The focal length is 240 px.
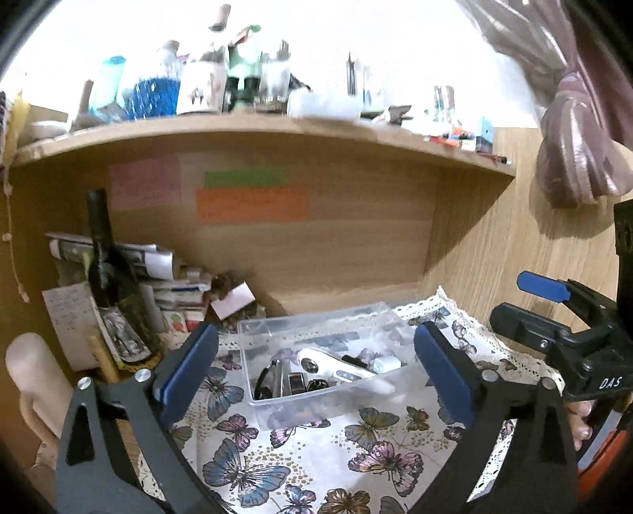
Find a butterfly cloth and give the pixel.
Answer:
[301, 467]

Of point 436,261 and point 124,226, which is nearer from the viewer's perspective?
point 124,226

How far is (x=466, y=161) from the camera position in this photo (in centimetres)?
26.5

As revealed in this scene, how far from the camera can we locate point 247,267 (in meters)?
0.449

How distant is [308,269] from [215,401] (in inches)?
12.10

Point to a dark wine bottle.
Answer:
[105,269]

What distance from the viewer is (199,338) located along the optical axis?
0.090 m

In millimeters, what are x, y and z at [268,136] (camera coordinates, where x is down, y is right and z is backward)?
(-123, -50, -228)

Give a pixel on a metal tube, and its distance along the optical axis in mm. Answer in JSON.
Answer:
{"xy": [276, 376], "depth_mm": 322}

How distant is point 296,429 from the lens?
0.808 feet

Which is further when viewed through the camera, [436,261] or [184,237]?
[436,261]

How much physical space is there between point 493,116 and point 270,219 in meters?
0.534

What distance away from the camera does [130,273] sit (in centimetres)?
23.6

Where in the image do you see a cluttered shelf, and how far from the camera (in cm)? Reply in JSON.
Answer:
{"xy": [277, 127], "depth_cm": 19.1}

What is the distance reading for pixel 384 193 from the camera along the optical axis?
0.486 metres

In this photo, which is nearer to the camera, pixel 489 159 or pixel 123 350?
pixel 123 350

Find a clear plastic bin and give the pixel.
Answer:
(253,344)

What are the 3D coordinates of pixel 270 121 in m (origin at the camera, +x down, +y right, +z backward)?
(-0.116, -0.040, -0.186)

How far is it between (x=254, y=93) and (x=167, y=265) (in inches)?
9.95

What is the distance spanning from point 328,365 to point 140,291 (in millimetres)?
285

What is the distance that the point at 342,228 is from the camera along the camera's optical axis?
0.486 meters

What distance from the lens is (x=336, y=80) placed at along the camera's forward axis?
0.342 metres
